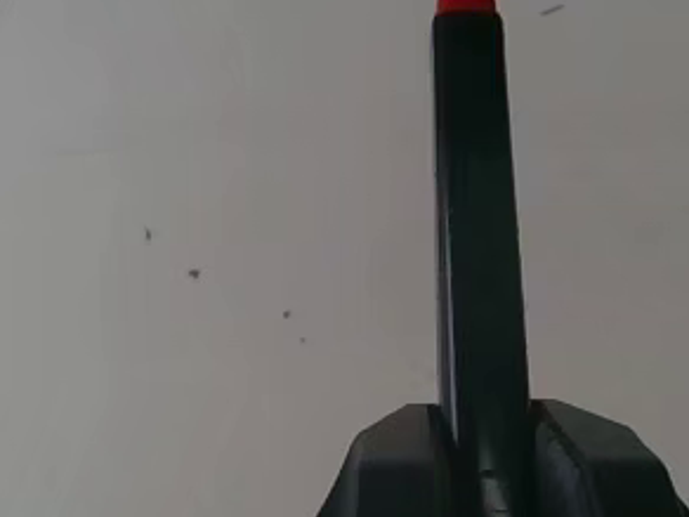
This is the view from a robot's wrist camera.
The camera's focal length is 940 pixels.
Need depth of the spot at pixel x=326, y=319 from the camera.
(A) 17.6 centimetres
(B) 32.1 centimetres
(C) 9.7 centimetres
(A)

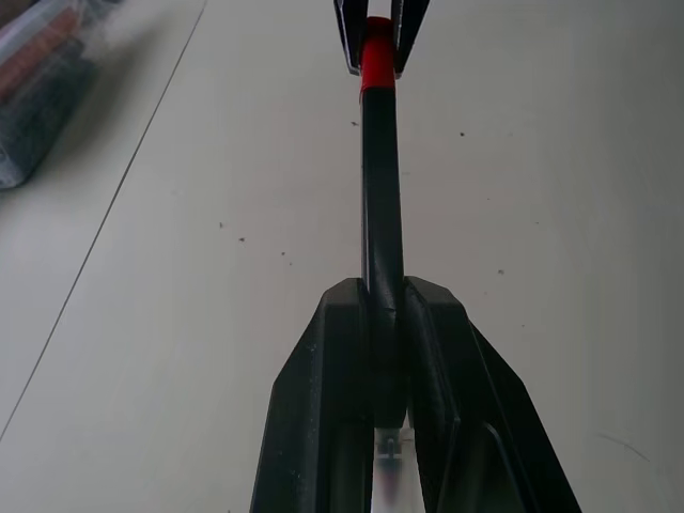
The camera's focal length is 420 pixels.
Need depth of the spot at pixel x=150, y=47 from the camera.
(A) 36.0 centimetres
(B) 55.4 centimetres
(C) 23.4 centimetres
(A)

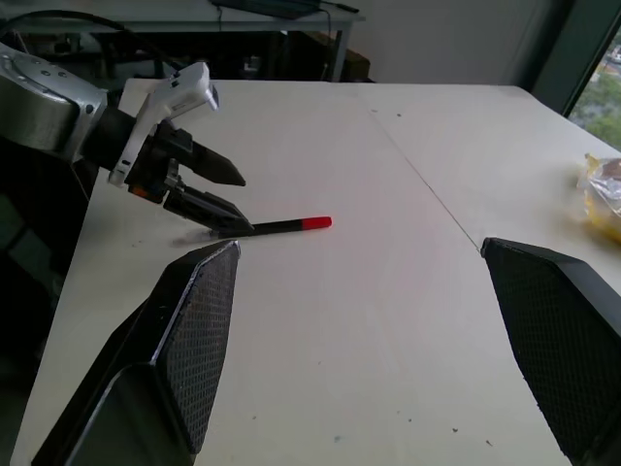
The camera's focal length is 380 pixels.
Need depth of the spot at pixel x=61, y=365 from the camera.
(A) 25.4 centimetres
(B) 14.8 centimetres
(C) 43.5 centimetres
(A)

